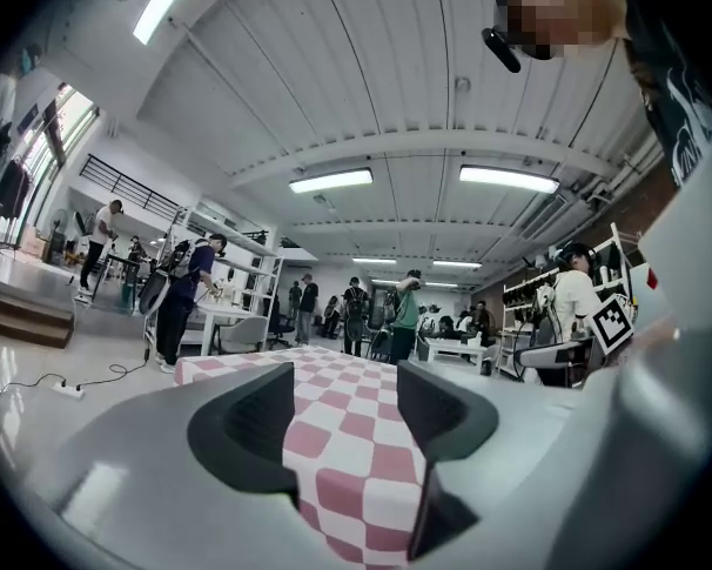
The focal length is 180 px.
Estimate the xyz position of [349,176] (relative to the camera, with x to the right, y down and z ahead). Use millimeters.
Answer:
(-72, -1297, 1909)

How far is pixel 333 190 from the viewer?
279.7cm

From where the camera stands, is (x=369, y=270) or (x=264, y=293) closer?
(x=264, y=293)

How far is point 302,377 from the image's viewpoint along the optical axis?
0.49 metres

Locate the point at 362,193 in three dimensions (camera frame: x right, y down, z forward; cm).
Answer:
(11.6, -155.2, 277.5)

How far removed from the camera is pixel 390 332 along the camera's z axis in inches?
92.94

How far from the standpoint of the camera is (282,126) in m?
1.57

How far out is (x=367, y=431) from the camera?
0.28 meters

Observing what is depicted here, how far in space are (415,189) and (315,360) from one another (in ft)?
9.01

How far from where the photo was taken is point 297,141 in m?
1.81

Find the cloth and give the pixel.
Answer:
(356, 461)

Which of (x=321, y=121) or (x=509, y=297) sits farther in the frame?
(x=509, y=297)

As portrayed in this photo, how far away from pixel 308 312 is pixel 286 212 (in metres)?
2.33

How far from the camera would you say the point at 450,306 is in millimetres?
5620

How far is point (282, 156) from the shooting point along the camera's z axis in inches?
80.71

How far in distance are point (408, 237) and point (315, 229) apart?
2269 millimetres

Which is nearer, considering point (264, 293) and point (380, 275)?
point (264, 293)

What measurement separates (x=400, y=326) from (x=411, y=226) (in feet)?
7.14
